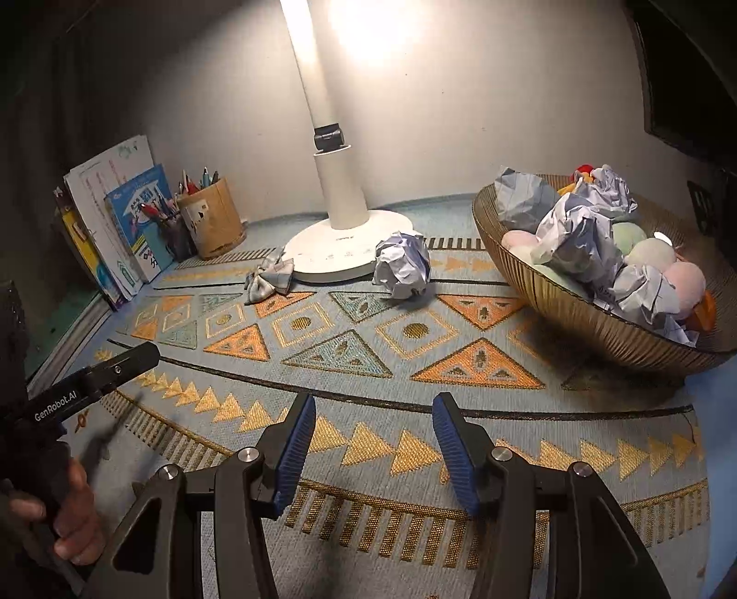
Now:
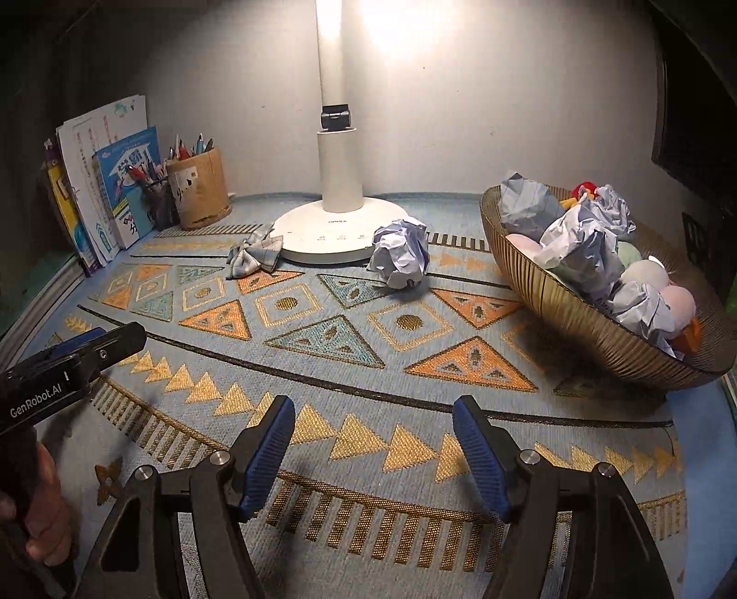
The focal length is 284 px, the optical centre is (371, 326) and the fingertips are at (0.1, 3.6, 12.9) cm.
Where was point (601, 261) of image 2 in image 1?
[595, 248]
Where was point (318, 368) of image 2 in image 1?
[331, 382]
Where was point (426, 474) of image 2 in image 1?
[431, 476]
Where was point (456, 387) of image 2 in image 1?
[461, 390]
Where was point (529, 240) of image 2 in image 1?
[528, 235]
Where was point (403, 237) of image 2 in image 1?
[402, 248]
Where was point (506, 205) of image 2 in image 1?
[502, 202]
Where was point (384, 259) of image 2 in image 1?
[385, 273]
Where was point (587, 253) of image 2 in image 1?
[579, 242]
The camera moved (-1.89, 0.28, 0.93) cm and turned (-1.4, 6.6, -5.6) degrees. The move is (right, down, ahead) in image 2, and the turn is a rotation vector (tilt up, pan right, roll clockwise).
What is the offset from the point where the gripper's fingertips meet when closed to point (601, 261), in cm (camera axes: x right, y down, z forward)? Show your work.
Same point in image 1: (595, 248)
Lens distortion: too large to triangulate
Depth by eye: about 12.2 cm
Right of the camera: about 13.4 cm
Down from the camera: about -3.8 cm
Offset = (right, down, depth) - fingertips = (13.4, -3.8, 12.2) - (0.1, 3.6, 12.9) = (13.3, -7.4, -0.7) cm
Between the fingers? no
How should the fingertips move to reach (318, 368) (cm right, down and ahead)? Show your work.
Same point in image 1: (331, 382)
Lens distortion: small
Without the rotation = (331, 382) rotated by (1.4, -6.6, 5.6) degrees = (292, 370)
Disparity in x = 292 - 318 = -26 px
Pixels from centre = 292 - 371 = -79 px
Depth = (focal length * move right - pixels from centre * move ahead) / disparity = (284 * (-1.89) - (-79) * 0.93) / (-26) = (-536.76 - (-73.47)) / (-26) = -463.29 / (-26) = 17.8 cm
Right of the camera = (x - centre x) * depth / focal length = (318 - 371) * 17.8 / 284 = -3.3 cm
Down from the camera = (y - centre y) * depth / focal length = (368 - 326) * 17.8 / 284 = 2.6 cm
Offset = (right, down, depth) - fingertips = (-3.3, 2.6, 17.8) - (0.1, 3.6, 12.9) = (-3.4, -1.0, 4.9) cm
Between the fingers? no
